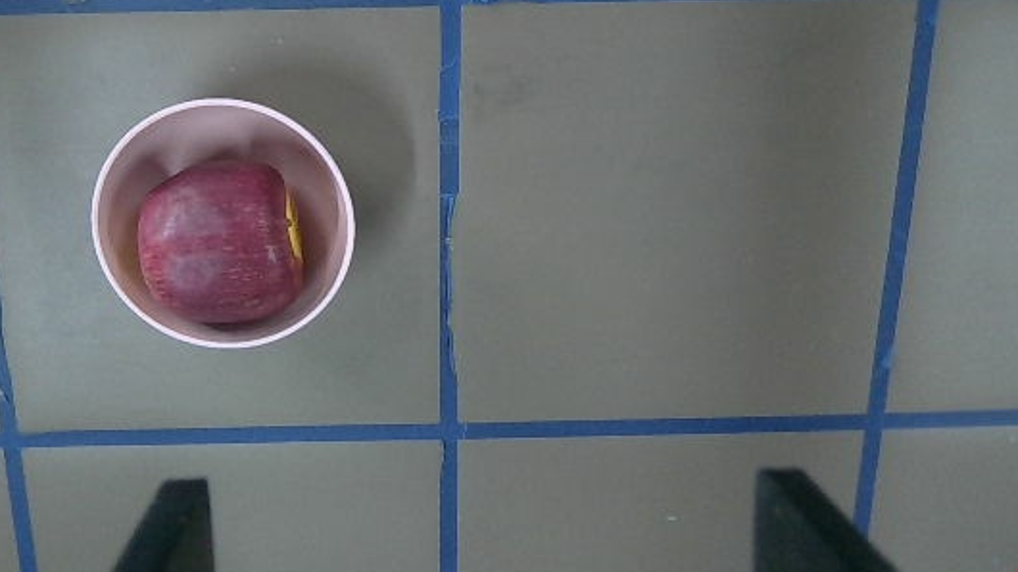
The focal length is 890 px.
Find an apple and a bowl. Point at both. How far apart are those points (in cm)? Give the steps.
Apple: at (221, 262), depth ≈ 38.9 cm
Bowl: at (187, 133), depth ≈ 43.6 cm
Difference in the image plane ≈ 6.4 cm
Depth difference = 43.6 - 38.9 = 4.7 cm
Straight-line distance = √(difference in the image plane² + depth difference²) = √(6.4² + 4.7²) = 7.9 cm
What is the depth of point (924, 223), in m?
0.463
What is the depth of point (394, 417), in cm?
48.9
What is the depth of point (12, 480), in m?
0.498
